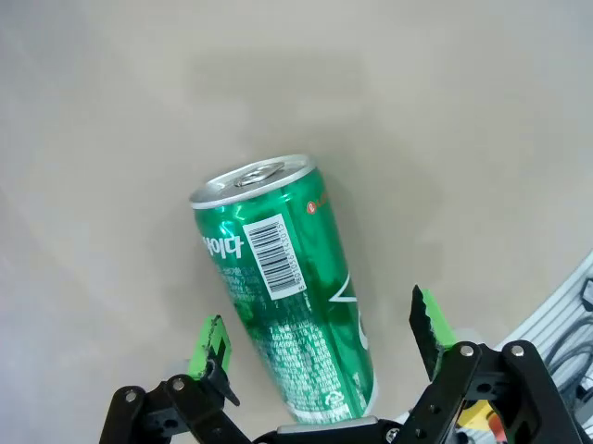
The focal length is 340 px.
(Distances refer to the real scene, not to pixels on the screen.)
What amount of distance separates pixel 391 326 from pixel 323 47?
158mm

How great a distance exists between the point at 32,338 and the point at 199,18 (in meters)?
0.225

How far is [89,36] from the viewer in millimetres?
122

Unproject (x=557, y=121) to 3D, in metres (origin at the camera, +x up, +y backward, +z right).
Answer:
(0.067, -0.160, 0.164)

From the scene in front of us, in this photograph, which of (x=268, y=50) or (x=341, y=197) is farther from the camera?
(x=341, y=197)

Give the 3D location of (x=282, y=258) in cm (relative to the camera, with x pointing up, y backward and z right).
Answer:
(-1.1, -11.5, -0.5)

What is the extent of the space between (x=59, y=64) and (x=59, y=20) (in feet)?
0.081

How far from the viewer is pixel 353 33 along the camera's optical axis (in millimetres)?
137

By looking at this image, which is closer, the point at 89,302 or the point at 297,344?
the point at 297,344

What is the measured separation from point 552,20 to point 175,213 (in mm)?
255

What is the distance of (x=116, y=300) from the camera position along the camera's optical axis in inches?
6.61

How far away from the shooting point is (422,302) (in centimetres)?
13.2

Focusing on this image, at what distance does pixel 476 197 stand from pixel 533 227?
56 millimetres

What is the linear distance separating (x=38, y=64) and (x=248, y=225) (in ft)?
0.476

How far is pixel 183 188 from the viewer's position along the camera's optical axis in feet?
0.501

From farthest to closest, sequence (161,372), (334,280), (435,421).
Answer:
(161,372) > (334,280) > (435,421)

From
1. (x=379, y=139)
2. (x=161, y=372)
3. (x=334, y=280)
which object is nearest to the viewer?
(x=334, y=280)

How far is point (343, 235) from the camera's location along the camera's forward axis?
169 millimetres

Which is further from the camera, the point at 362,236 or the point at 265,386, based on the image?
the point at 265,386

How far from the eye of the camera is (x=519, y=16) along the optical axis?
0.450ft

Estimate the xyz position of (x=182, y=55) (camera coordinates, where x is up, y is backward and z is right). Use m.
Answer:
(0.078, -0.133, -0.052)

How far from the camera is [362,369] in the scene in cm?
14.6

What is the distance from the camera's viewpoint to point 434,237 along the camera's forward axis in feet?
0.574
